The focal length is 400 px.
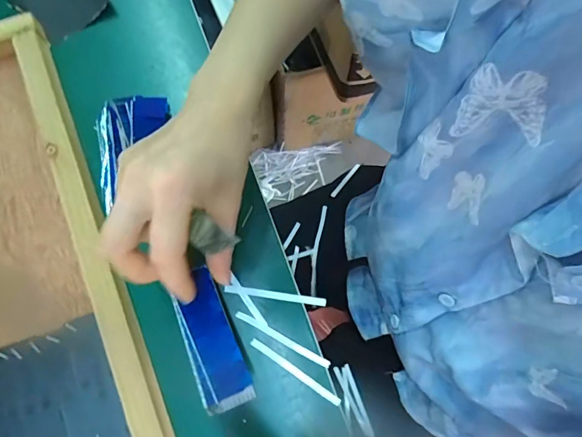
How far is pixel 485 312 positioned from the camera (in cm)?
28.8

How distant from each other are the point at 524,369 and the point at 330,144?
91.5 cm

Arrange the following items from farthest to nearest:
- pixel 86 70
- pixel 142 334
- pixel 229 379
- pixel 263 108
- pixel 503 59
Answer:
pixel 263 108 → pixel 86 70 → pixel 142 334 → pixel 229 379 → pixel 503 59

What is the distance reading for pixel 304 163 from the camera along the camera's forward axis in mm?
1113

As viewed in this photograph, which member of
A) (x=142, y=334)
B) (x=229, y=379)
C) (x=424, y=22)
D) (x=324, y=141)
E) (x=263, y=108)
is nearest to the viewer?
(x=424, y=22)

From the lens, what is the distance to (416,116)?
274 millimetres

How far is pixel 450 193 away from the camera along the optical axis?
0.888 feet

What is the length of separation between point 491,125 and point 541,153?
0.101 ft

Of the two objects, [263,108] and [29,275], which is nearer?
[29,275]

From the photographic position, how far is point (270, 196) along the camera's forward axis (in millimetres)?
1071

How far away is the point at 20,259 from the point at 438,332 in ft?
1.108

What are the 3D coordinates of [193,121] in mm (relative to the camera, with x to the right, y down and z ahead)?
(-58, -58, 237)

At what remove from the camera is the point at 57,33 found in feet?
1.157

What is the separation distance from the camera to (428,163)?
0.263 metres

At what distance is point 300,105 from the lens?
872mm

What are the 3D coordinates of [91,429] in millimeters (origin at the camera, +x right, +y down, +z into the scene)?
(-137, 145, 272)

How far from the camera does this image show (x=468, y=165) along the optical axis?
25.3 centimetres

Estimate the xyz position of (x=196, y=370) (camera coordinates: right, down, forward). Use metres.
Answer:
(-0.061, 0.099, 0.257)

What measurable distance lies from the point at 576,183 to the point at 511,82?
0.215ft

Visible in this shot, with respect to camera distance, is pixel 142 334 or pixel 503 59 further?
pixel 142 334

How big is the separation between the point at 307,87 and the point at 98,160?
0.562 metres

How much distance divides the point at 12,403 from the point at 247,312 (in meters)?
0.173

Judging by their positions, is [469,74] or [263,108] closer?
[469,74]
